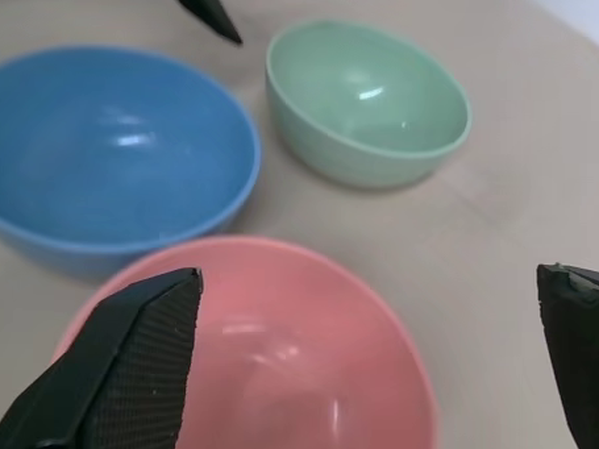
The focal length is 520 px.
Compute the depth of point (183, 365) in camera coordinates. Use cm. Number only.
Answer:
9.1
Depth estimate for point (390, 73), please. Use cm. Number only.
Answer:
36.6
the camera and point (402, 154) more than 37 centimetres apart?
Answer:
no
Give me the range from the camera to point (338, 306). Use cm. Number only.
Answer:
22.9
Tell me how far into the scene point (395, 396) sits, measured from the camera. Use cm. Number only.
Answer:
21.1
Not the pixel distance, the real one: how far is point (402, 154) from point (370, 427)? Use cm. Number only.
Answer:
14.3
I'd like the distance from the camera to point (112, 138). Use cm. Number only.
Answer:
28.5
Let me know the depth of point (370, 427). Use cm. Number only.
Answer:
21.4
